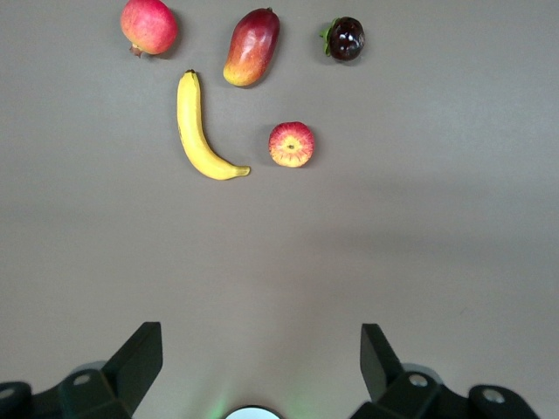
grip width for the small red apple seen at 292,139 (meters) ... 0.070
